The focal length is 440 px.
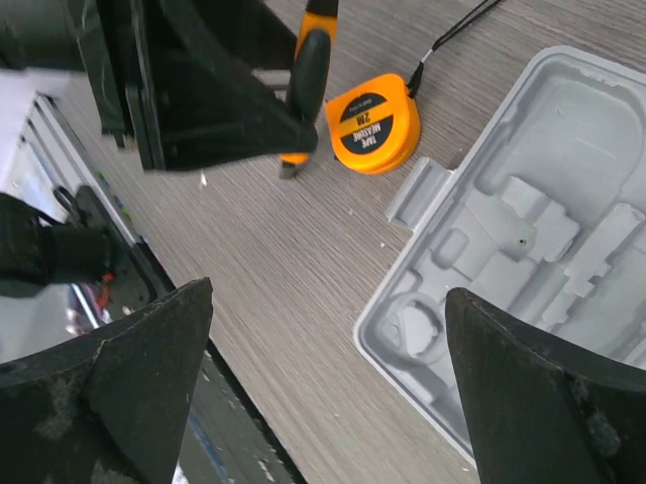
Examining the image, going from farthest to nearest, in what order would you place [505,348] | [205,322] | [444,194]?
[444,194]
[205,322]
[505,348]

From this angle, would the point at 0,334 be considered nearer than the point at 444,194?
No

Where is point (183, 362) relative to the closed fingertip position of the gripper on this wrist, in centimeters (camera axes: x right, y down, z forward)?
(-4.1, 1.7, -2.6)

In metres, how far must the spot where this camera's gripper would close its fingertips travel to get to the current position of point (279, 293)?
0.200

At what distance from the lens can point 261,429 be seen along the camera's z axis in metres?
0.349

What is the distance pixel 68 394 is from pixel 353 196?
252 mm

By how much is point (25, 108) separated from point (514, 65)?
67.5 cm

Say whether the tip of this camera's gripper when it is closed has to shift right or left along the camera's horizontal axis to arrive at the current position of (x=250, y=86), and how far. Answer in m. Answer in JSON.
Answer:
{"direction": "left", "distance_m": 0.032}

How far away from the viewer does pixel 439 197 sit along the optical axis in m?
0.244

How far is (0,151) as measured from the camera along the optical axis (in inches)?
25.94

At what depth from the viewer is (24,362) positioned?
8.2 centimetres

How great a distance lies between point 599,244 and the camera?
20.2 cm

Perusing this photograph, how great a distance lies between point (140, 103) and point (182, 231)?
0.257 metres

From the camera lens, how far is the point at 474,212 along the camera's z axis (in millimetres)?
246

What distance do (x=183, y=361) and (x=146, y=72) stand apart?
0.112 metres

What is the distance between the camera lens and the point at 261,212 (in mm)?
361

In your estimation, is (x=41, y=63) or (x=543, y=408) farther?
(x=41, y=63)

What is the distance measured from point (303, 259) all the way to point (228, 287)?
0.087 m

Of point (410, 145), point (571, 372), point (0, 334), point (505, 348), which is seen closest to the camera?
point (571, 372)

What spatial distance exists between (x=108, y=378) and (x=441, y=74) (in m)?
0.258

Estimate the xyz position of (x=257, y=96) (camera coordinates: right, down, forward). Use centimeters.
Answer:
(-2.9, -6.5, 19.4)

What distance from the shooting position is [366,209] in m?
0.301

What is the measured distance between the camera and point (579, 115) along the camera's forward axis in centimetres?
22.2

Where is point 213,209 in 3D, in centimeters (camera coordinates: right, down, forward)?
(-9.8, -2.9, 39.6)

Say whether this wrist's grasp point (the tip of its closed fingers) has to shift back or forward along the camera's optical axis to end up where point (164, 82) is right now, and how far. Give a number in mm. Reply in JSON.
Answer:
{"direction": "forward", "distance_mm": 31}

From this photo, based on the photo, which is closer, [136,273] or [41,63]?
[41,63]

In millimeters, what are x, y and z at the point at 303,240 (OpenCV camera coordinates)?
(-15, -1, 333)
